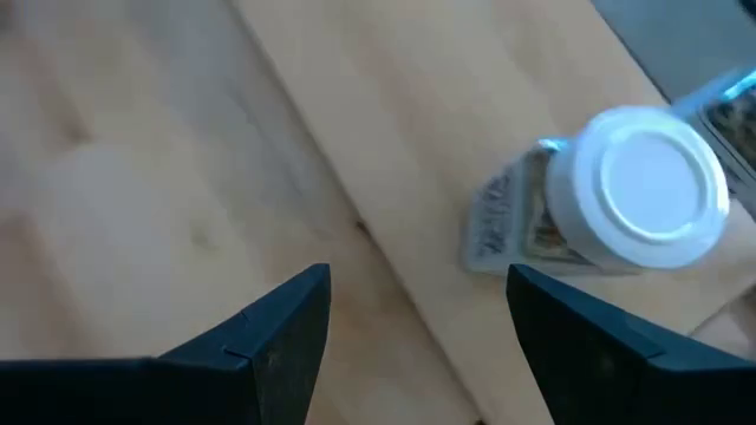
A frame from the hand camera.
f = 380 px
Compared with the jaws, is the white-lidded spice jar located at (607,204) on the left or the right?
It's right for the white-lidded spice jar located at (607,204).
